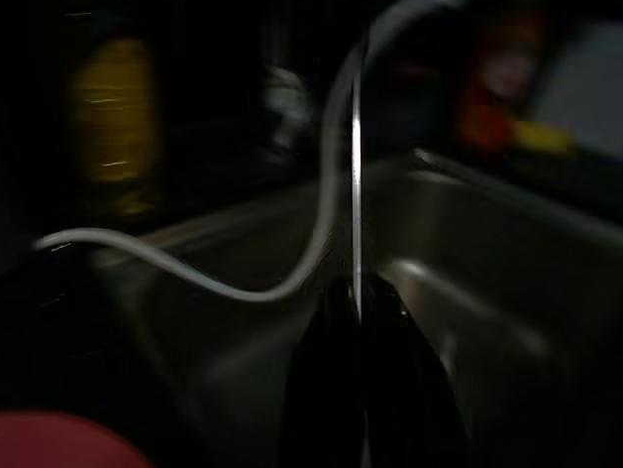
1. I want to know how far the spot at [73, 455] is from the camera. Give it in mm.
183
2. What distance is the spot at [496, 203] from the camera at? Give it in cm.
57
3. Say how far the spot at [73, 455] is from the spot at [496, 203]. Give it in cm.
56
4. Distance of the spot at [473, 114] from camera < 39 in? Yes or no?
Yes
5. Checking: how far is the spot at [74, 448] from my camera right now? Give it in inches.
7
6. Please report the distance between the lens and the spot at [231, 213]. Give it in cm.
44
